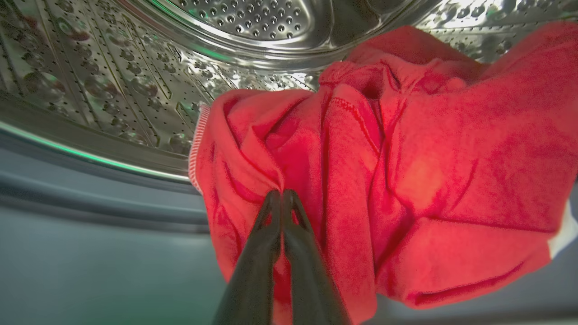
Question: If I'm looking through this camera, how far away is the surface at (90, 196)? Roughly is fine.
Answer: 12 centimetres from the camera.

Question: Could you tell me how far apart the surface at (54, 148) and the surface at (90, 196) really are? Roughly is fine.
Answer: approx 3 centimetres

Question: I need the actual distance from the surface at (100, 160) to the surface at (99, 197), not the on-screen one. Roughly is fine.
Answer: About 2 centimetres, straight-line.

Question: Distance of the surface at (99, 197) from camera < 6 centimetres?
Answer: No.

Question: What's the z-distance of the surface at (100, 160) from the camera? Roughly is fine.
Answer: Maybe 12 centimetres.

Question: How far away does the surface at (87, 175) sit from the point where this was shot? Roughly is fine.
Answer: Estimated at 12 centimetres.

